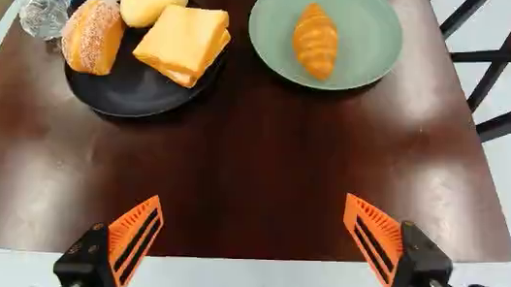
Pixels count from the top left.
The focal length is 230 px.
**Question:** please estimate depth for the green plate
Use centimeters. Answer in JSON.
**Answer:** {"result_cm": 39.3}

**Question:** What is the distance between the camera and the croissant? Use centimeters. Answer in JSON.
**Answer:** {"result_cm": 34.3}

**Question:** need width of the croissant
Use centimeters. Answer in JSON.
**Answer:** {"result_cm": 6.5}

